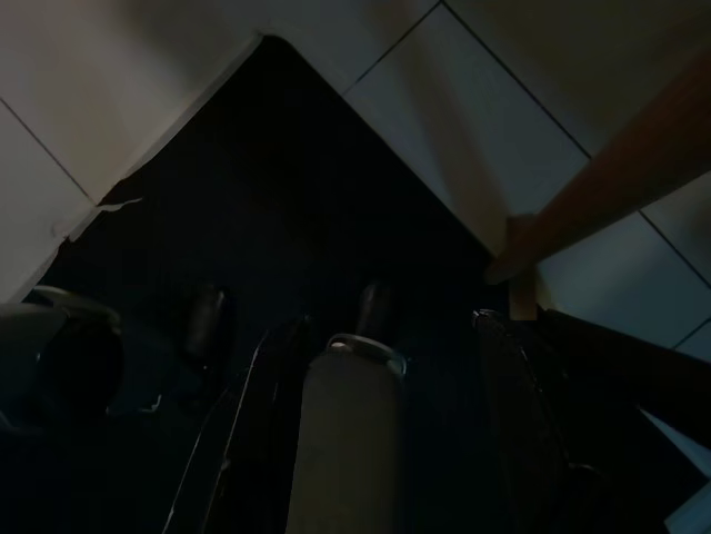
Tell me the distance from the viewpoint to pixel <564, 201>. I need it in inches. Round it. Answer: That's 14 in.
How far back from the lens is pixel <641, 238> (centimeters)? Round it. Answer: That's 60 cm.
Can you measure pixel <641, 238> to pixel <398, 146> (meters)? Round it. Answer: Approximately 0.35 m.
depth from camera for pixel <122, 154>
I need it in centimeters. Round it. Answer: Its depth is about 65 cm.
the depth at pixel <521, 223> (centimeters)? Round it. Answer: Estimated at 61 cm.
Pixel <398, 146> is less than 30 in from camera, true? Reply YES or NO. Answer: YES
